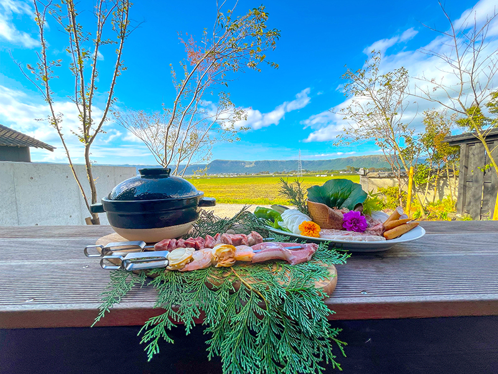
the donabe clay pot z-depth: 52.4 centimetres
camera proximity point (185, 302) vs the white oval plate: point (185, 302)
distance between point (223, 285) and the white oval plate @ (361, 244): 32.8 centimetres
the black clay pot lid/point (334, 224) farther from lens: point (334, 224)
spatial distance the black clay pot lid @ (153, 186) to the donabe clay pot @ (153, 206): 4.7 centimetres
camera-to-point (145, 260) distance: 46.0 centimetres
